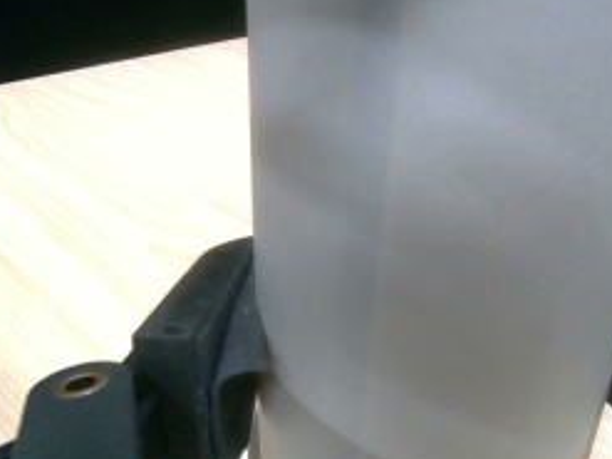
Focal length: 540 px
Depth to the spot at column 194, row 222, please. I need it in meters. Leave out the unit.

0.317

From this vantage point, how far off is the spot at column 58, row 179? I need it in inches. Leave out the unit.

14.0

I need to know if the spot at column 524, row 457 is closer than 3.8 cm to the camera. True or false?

False.

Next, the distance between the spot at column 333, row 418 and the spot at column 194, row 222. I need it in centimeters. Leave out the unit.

25.8

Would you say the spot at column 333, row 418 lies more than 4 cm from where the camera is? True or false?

True.

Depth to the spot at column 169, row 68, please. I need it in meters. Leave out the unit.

0.543

